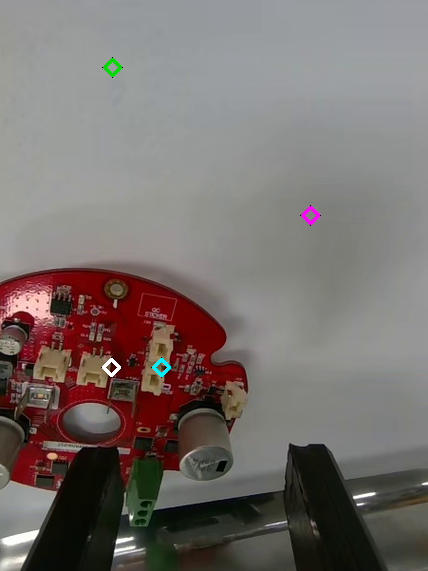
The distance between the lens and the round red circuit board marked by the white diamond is 10.7 cm.
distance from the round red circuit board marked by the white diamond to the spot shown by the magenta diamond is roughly 7.5 cm
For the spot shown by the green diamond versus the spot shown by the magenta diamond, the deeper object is the spot shown by the magenta diamond.
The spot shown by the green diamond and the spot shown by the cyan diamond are 8.1 cm apart.
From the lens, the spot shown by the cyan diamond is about 10.5 cm away.
